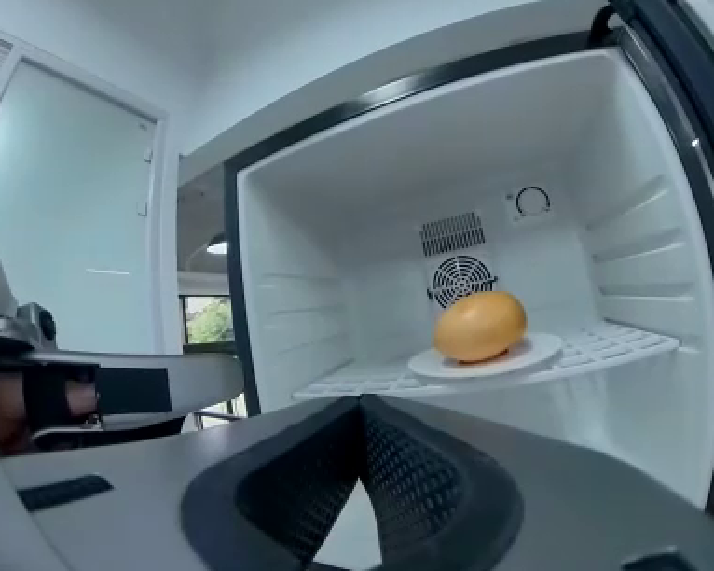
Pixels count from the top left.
1. Estimate depth: the point at 429,45. (in m)
1.004 m
2. What's the depth of the bun at 480,327 in this frame (m)?
0.241 m
3. Please identify which of the point at 146,198 and the point at 466,4 is nearest the camera.
the point at 466,4
4. Work out how far the point at 543,170 is from the camera's viewpoint. (in m)
0.320 m
5. Depth to the point at 593,159, please. (in m)
0.221 m
